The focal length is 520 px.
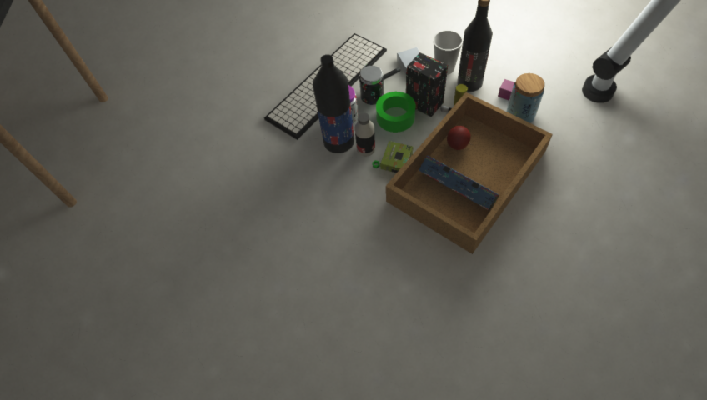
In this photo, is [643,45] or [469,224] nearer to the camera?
[469,224]

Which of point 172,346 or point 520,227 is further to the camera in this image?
point 520,227

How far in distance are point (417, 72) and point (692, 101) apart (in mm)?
792

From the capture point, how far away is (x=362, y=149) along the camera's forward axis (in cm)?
142.1

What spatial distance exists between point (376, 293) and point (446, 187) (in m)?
0.349

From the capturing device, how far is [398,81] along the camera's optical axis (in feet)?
5.197

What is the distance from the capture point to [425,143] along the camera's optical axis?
1.361 metres

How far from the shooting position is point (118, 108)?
5.260 ft

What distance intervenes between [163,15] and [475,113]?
1145 mm

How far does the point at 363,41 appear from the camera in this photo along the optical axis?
1.661 meters

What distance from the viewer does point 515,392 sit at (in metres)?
1.098

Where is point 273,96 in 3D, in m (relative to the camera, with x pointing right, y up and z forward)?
(-0.246, 0.317, 1.587)

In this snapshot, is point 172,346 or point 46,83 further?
point 46,83

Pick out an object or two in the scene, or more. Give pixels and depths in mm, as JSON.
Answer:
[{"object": "bottle", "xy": [333, 107], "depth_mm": 1293}, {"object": "cup", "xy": [448, 43], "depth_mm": 1560}, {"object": "keyboard", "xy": [302, 98], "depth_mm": 1551}]

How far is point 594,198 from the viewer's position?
1.327 metres

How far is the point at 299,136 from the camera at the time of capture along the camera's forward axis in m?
1.489

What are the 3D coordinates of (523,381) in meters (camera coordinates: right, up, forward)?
(0.362, -0.387, 1.109)

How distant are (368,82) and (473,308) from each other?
0.679m
